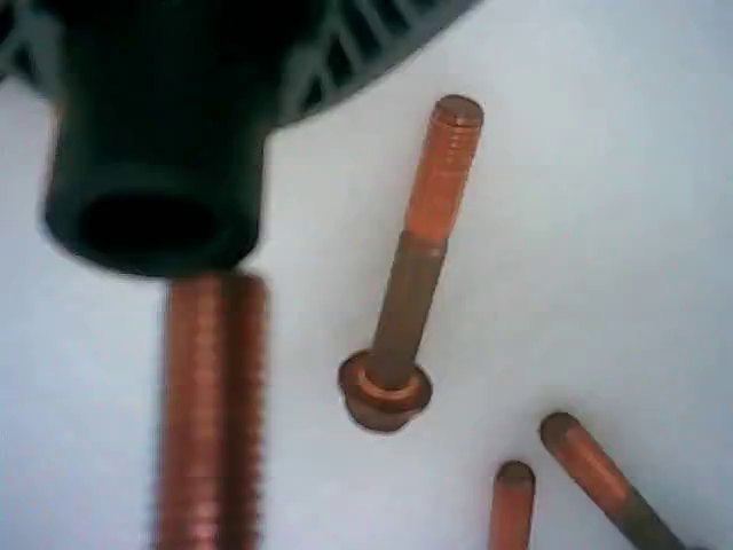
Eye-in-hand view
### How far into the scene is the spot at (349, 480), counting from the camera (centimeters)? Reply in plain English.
Its depth is about 19.1 cm.

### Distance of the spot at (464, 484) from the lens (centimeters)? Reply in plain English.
Depth: 19.0 cm.

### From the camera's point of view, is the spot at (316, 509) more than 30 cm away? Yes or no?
no

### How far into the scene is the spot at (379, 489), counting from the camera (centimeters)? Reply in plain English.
Depth: 19.0 cm.

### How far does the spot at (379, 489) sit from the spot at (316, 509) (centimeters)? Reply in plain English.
roughly 2.4 cm

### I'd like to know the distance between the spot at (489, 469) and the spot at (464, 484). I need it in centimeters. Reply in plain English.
Around 1.1 cm, point to point.

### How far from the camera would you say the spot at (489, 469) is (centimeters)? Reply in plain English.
It's roughly 18.9 cm from the lens.

